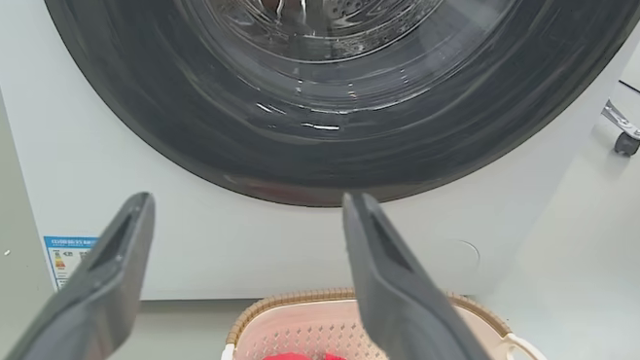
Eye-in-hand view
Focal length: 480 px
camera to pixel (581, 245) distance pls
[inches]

About 36.5 inches

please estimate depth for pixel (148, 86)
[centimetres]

About 38.8 centimetres

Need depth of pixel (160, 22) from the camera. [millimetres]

About 375 millimetres

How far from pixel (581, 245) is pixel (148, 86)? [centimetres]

About 84.4 centimetres

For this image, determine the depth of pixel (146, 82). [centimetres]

About 38.6 centimetres

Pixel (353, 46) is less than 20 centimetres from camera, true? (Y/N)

N

